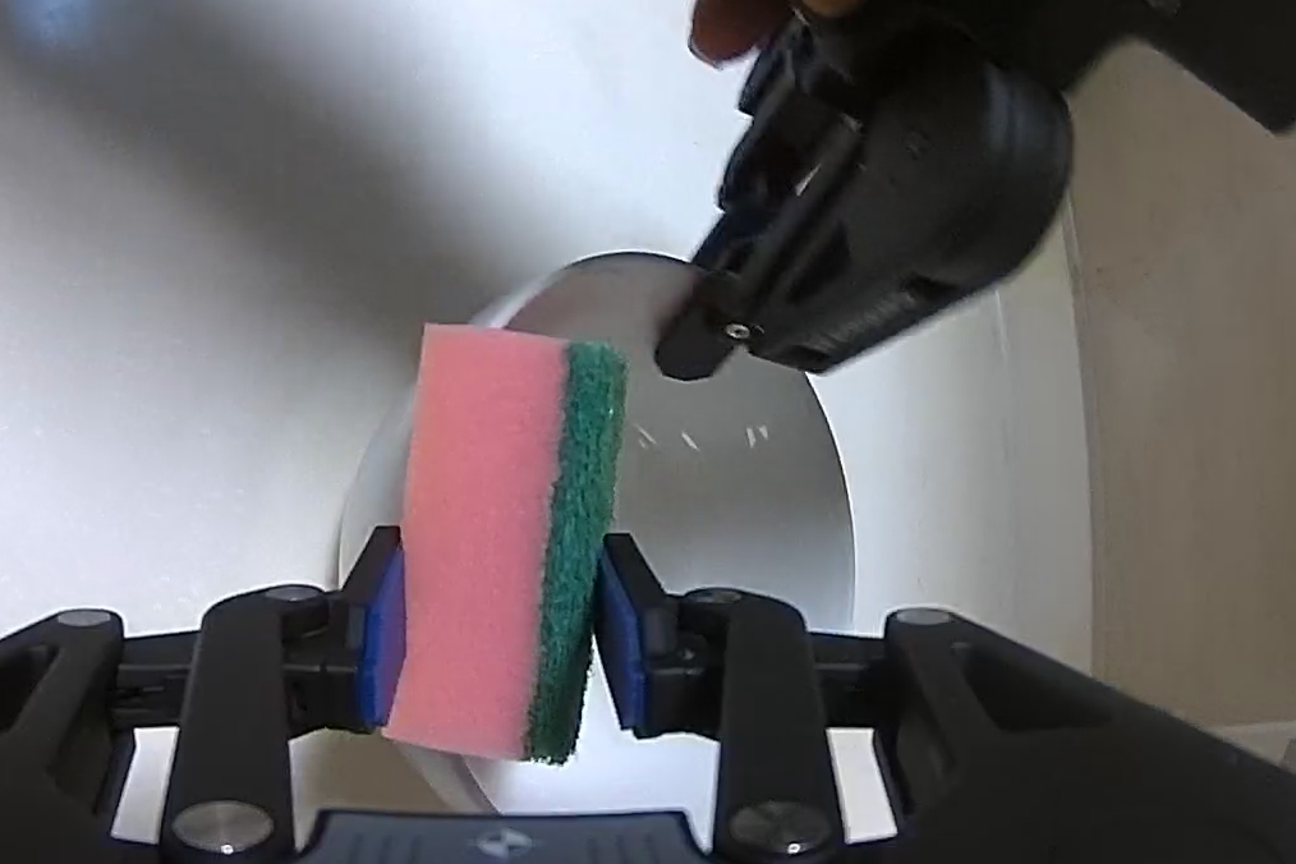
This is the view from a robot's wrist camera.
Test: the sponge near column 518, row 417 width greater than 0.6 in? Write 1 for yes and 0 for no.

1

how long is the sponge near column 518, row 417

2.3 in

